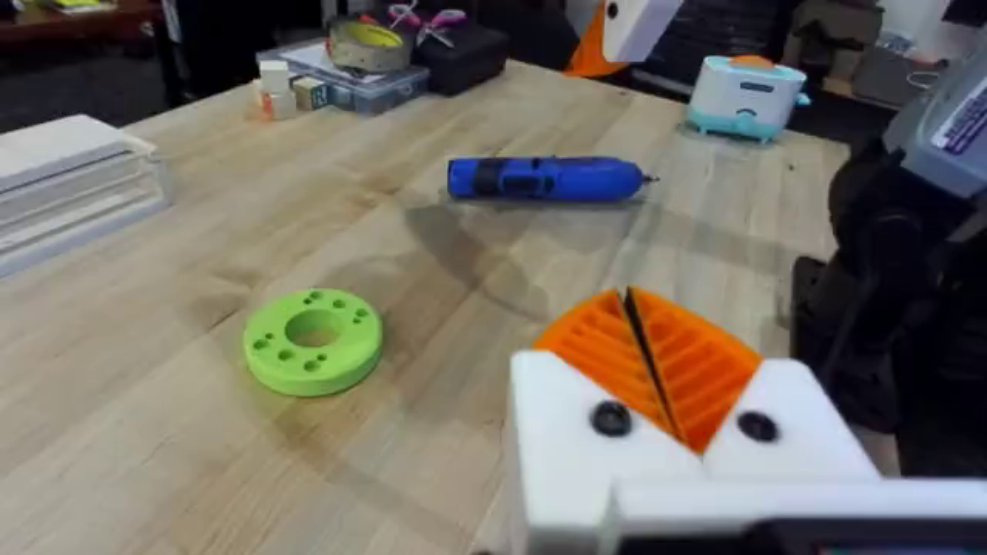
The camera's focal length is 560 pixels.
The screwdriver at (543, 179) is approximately 0.04 metres in width.
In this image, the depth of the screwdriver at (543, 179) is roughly 0.56 metres.
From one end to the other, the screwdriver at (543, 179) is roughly 0.22 metres.
